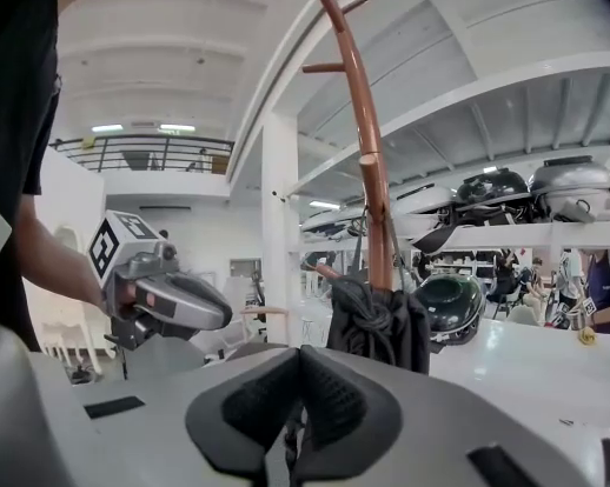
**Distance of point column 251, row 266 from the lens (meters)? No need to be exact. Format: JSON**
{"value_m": 4.75}

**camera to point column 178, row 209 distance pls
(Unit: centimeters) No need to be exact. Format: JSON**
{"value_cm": 382}

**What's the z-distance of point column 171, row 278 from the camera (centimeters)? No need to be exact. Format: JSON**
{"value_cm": 20}

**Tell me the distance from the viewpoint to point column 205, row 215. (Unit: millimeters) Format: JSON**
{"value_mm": 4180}

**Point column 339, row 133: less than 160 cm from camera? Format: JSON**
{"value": false}

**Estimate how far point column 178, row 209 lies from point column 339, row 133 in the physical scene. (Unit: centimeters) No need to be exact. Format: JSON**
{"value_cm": 398}

